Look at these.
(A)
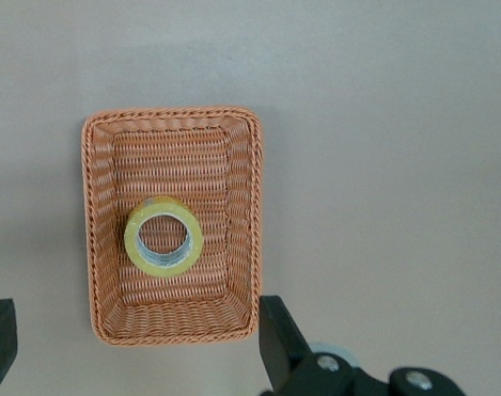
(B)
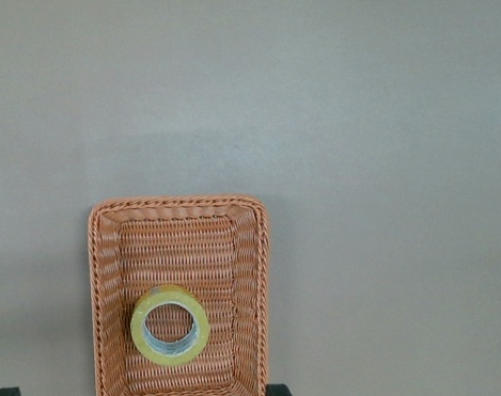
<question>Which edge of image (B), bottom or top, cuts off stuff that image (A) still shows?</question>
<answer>bottom</answer>
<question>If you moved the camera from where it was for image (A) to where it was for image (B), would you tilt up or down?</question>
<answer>up</answer>
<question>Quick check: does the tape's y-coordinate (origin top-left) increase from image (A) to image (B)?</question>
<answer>yes</answer>
